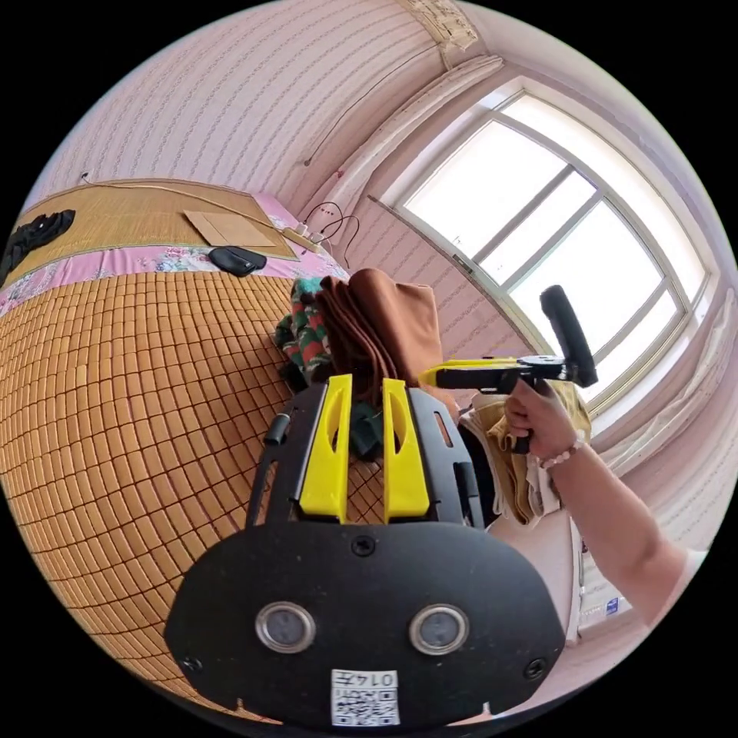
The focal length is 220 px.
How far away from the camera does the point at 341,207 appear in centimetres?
126.9

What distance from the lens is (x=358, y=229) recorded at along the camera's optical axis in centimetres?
138.8

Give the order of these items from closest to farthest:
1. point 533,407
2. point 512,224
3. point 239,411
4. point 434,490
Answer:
1. point 434,490
2. point 533,407
3. point 239,411
4. point 512,224

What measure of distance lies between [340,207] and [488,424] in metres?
1.65

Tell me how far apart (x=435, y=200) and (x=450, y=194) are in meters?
0.12

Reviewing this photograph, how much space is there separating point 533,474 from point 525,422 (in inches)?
5.95

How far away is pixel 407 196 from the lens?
1.28m

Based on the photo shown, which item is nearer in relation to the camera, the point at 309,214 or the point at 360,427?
the point at 360,427

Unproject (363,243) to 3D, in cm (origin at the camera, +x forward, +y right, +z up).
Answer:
(140.1, -6.4, 97.0)

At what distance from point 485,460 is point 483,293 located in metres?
1.05

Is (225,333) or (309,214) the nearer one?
(225,333)

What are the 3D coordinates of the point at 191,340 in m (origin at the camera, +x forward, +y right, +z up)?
(0.311, -0.329, 0.065)

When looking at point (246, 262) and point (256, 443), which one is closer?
point (256, 443)

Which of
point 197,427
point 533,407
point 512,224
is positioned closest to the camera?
point 533,407

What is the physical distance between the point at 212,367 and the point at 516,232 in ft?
5.36

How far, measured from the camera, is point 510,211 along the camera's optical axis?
97.0 centimetres

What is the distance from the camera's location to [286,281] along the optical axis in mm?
606

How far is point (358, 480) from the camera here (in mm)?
362

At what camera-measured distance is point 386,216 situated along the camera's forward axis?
4.151 ft

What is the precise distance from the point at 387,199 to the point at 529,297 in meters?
1.20

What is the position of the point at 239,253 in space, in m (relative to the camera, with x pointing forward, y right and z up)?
(0.523, -0.404, 0.376)

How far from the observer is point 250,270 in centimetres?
51.6

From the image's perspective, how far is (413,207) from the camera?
1315 mm
